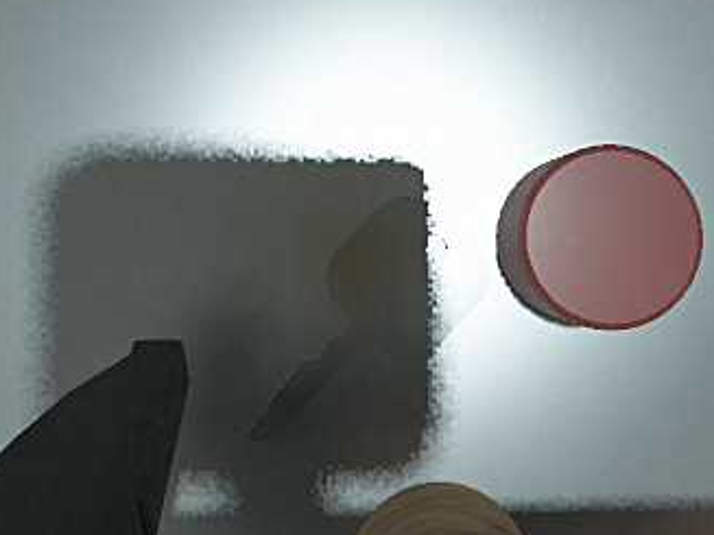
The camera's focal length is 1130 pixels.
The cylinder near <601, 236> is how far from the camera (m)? approx. 0.18 m
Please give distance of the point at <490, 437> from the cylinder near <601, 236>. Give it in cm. approx. 5 cm
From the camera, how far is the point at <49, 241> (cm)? approx. 21 cm
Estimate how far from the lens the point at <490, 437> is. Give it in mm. approx. 210 mm
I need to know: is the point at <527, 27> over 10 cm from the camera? yes
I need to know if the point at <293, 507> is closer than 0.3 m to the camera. yes
